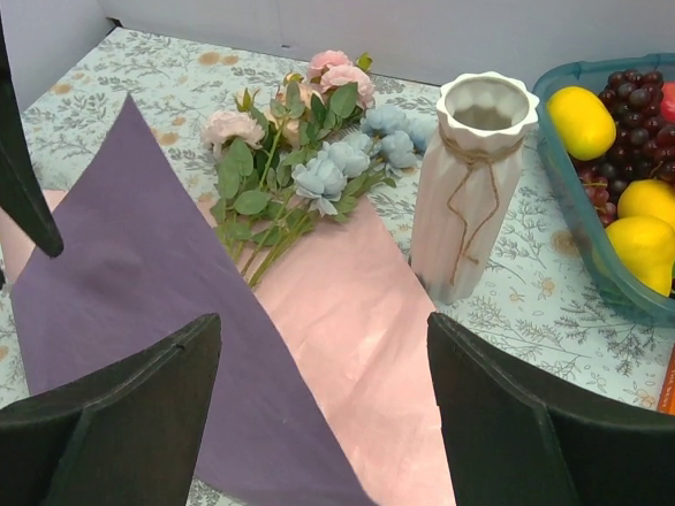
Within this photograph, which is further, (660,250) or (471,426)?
(660,250)

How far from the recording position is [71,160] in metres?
0.670

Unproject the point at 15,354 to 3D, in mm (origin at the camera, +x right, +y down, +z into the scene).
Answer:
(-367, 116, 498)

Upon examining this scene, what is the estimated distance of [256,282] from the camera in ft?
1.707

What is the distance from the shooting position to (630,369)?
45.0 centimetres

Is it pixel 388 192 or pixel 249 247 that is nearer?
pixel 249 247

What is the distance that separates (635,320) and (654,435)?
51.5cm

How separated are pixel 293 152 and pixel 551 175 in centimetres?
33.4

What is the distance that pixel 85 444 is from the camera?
0.216 feet

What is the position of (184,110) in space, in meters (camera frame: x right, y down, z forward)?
(-0.243, -0.226, 0.716)

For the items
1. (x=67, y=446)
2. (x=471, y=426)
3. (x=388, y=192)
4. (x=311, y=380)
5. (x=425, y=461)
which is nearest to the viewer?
(x=67, y=446)

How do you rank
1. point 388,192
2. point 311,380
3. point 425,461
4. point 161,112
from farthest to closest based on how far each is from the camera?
point 161,112
point 388,192
point 311,380
point 425,461

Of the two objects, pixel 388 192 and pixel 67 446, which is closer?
pixel 67 446

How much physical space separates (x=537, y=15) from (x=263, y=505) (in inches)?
26.25

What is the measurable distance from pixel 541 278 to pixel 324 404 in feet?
0.917

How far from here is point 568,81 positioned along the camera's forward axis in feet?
1.909

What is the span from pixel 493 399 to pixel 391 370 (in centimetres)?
38.6

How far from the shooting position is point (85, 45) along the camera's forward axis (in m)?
0.877

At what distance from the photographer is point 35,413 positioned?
66mm

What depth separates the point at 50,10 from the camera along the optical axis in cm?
79.3

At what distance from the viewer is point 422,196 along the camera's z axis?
15.83 inches

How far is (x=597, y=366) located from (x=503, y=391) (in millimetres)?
443

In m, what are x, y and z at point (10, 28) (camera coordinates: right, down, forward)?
(-0.543, -0.374, 0.741)
